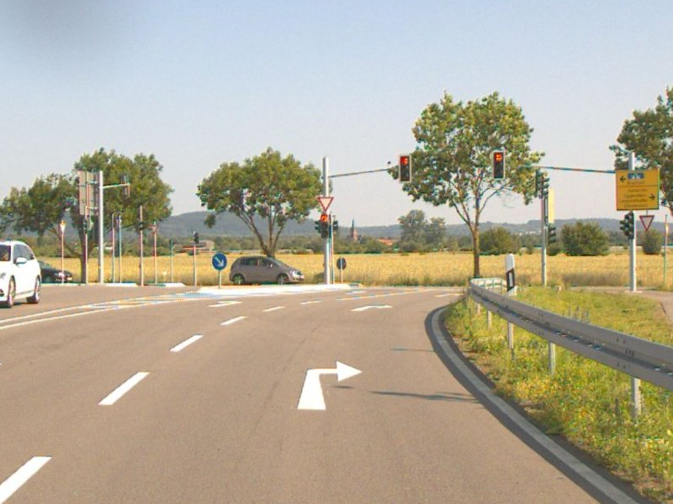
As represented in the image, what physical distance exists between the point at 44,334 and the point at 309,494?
541 inches

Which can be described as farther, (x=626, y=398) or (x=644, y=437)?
(x=626, y=398)

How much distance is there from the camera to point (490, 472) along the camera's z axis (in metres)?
8.97

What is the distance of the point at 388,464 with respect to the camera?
9.28m

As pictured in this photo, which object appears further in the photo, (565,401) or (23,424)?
(565,401)

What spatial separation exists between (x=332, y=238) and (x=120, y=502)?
5668cm

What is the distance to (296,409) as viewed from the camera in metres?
12.2

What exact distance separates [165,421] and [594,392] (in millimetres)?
3806

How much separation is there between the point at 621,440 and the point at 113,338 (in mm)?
11706

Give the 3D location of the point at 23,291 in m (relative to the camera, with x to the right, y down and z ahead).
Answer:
(-7.09, 0.84, 30.59)

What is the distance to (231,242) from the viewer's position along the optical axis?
1935 inches

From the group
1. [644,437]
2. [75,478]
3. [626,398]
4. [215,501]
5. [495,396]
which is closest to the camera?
[215,501]

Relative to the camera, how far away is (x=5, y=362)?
16290mm

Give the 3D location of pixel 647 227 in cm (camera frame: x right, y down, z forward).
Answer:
(1411, -107, 6216)

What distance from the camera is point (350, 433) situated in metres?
10.6

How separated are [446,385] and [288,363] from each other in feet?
9.79

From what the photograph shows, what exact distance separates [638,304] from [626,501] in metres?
46.8

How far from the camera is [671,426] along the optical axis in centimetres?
1051

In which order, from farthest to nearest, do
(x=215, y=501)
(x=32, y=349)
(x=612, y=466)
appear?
(x=32, y=349)
(x=612, y=466)
(x=215, y=501)

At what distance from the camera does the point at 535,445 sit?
33.5 ft

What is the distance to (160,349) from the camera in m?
18.7

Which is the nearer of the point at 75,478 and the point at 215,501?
the point at 215,501

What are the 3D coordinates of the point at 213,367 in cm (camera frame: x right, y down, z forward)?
(-146, 131, 1607)
